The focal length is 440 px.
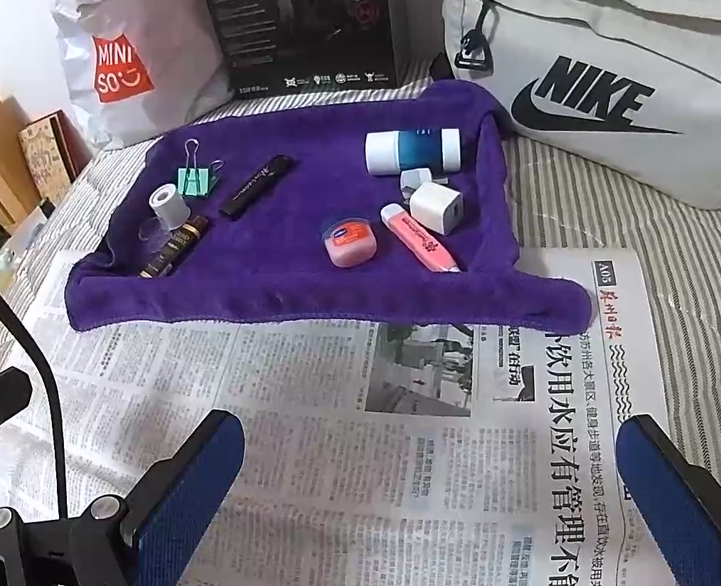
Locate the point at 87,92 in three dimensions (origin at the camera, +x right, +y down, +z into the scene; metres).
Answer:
(-0.358, -0.245, 0.433)

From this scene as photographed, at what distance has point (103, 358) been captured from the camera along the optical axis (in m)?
0.306

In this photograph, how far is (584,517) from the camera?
0.580 ft

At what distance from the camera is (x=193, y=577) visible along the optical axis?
7.69 inches

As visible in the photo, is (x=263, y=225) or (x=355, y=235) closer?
(x=355, y=235)

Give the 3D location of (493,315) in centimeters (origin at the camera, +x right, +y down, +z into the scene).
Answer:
(7.9, 1.3, 25.0)

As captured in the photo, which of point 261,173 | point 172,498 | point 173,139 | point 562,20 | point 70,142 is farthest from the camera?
point 70,142

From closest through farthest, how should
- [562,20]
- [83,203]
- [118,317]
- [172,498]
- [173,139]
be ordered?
[172,498] → [562,20] → [118,317] → [173,139] → [83,203]

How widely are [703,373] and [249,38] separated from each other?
21.10 inches

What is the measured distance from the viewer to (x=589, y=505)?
0.589 feet

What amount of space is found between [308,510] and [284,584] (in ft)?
0.145

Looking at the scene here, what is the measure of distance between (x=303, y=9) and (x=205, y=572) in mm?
492

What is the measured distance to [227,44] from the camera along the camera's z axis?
0.442 m

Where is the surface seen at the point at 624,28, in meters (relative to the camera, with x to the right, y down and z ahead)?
(0.189, -0.203, 0.240)

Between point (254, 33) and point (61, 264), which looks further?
point (254, 33)

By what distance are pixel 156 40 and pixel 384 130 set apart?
28.0 cm

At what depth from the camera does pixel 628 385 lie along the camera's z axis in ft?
0.693

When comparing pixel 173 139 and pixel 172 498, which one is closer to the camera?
pixel 172 498

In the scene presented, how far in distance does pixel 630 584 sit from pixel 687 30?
36.4cm

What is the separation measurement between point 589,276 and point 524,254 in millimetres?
48

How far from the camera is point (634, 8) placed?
0.231m

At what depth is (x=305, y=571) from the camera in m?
0.192

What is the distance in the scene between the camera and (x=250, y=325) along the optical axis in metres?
0.296
